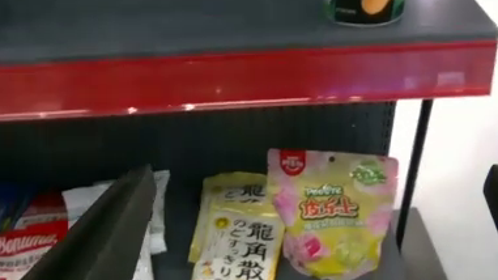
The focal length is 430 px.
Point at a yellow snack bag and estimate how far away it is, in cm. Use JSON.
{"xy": [331, 189], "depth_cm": 56.6}
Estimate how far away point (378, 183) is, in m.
0.546
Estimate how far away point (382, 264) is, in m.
0.664
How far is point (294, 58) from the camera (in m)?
0.305
